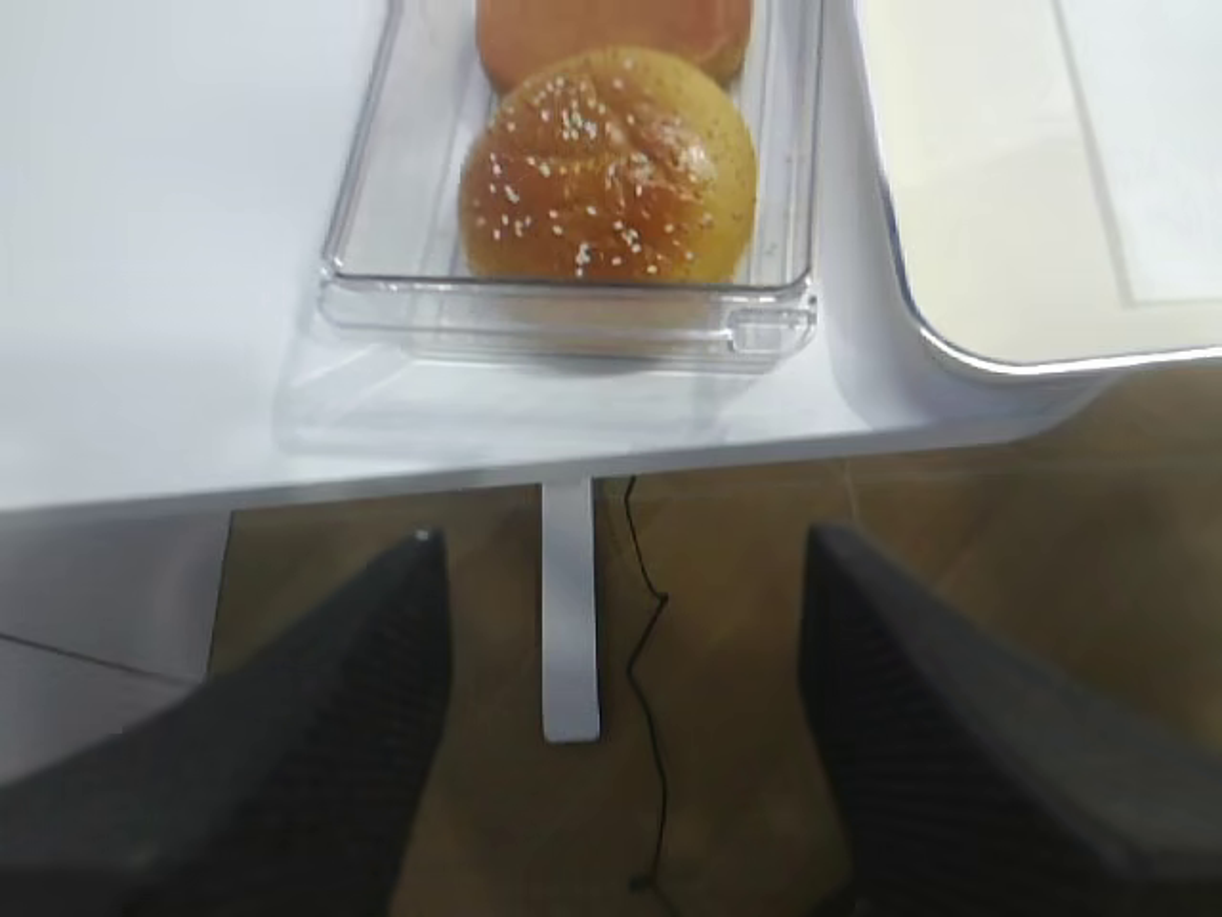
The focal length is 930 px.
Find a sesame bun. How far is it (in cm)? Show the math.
Pixel: (608, 172)
Edges: (466, 165), (755, 165)
Apparent size = 755 - 466 = 289 px
True size ≈ 8.7 cm
Depth = focal length * true size / apparent size = 930 * 8.7 / 289 = 28.0 cm
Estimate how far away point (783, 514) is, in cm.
113.5
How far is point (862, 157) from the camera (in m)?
0.30
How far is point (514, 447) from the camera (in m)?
0.28
